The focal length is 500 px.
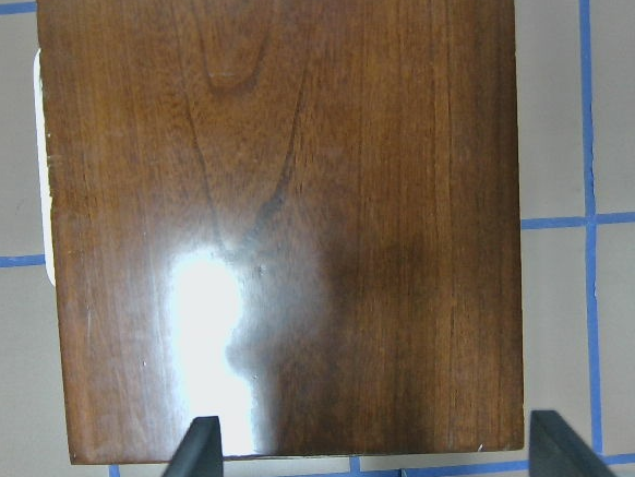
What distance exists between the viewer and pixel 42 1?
296 millimetres

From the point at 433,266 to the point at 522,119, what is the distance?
0.263 m

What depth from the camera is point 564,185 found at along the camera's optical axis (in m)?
0.483

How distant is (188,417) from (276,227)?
12.6 centimetres

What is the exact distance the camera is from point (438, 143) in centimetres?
28.9

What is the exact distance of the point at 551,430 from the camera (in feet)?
0.423

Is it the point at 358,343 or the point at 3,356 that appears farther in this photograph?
the point at 3,356

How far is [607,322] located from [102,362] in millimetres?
454

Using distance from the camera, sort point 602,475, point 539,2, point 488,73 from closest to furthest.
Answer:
1. point 602,475
2. point 488,73
3. point 539,2

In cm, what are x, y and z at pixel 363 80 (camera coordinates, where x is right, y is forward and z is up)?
(2.7, 29.0, 9.1)

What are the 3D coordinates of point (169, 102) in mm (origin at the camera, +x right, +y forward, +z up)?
(-86, 296, 79)

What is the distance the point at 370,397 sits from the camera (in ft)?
0.983

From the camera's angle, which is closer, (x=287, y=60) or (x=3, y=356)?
(x=287, y=60)

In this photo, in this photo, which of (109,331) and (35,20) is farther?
(35,20)

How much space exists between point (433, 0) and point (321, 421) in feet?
0.832

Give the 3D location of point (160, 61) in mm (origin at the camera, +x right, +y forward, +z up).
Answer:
(-90, 295, 102)

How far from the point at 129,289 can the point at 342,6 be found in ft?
0.677

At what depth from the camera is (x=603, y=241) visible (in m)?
0.484

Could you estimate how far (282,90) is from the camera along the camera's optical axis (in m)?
0.293

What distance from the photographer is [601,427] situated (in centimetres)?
49.6

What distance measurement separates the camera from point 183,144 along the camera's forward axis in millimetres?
297

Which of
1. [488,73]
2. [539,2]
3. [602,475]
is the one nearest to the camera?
[602,475]

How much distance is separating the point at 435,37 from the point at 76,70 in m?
0.208
